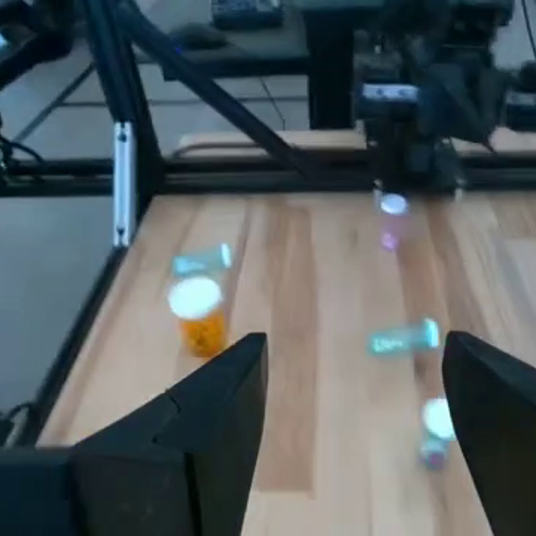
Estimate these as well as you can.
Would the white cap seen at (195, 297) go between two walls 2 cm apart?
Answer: No.
